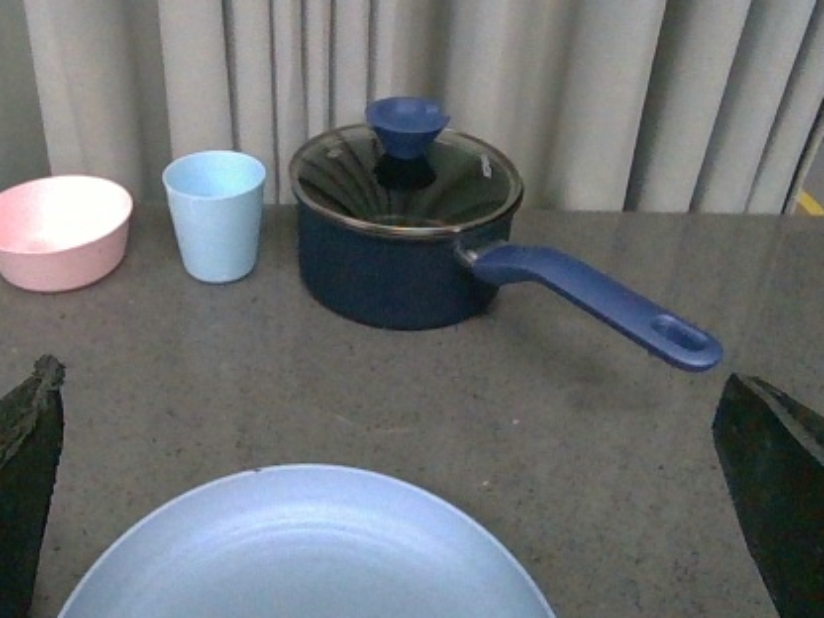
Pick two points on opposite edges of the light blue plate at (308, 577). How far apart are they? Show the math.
True size ~ 20.2 cm
Opposite edges: (86, 574), (529, 574)
Apparent size = 529 - 86 = 443 px
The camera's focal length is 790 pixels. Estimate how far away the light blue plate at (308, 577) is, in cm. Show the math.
Distance from the camera = focal length * true size / apparent size = 790 * 20.2 / 443 = 36.0 cm
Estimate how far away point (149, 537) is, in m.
0.38
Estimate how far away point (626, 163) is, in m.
0.69
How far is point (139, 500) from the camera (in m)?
0.43
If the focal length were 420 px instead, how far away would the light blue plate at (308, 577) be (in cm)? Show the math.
Distance from the camera = focal length * true size / apparent size = 420 * 20.2 / 443 = 19.2 cm
